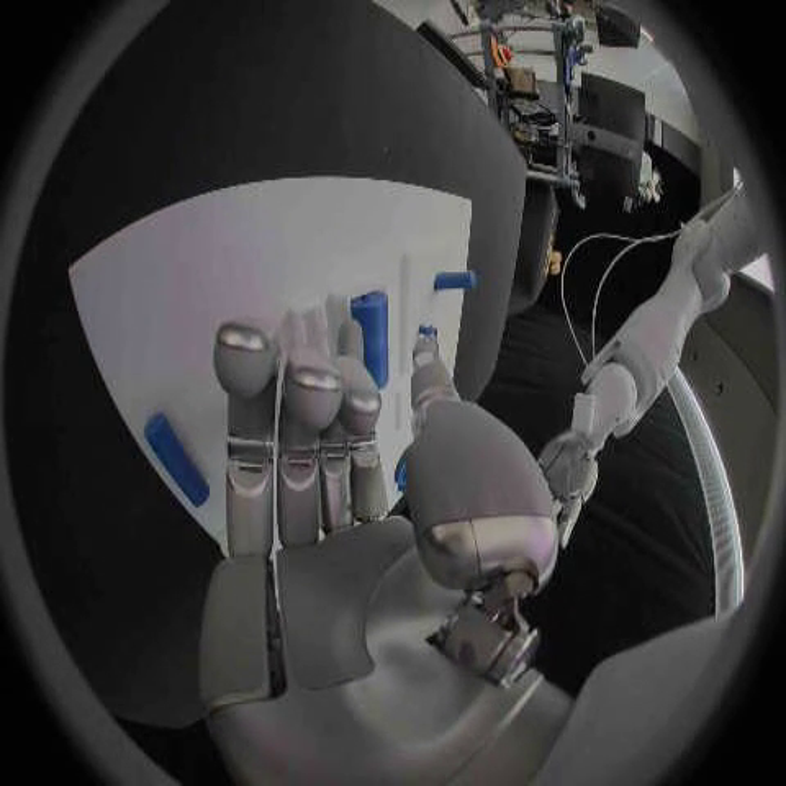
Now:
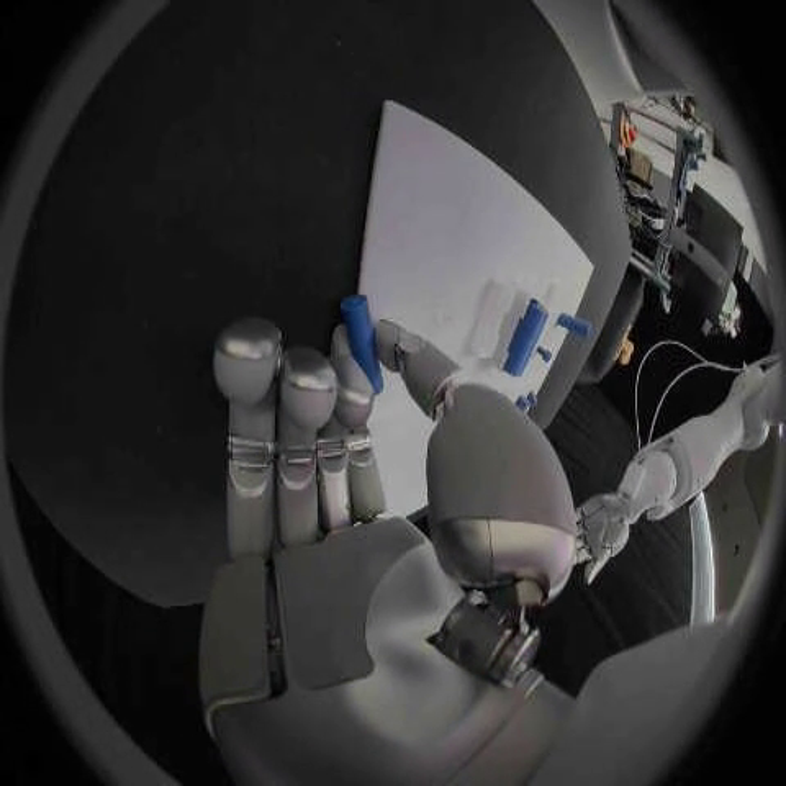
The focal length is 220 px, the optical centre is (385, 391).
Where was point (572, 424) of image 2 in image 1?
[522, 352]
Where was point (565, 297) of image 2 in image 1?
[442, 257]
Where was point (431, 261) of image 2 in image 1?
[189, 359]
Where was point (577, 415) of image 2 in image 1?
[525, 340]
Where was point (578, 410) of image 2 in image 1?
[526, 335]
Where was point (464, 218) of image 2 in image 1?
[204, 284]
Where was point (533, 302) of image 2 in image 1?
[363, 299]
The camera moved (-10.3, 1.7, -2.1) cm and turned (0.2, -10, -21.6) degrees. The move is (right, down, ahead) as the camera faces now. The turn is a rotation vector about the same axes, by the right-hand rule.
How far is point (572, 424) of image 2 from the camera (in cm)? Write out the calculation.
Same point in image 1: (522, 352)
Lens distortion: too large to triangulate
Depth by eye ≈ 143.7 cm
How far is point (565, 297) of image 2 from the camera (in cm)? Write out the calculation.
Same point in image 1: (442, 257)
Lens distortion: too large to triangulate
Depth by eye ≈ 22.6 cm
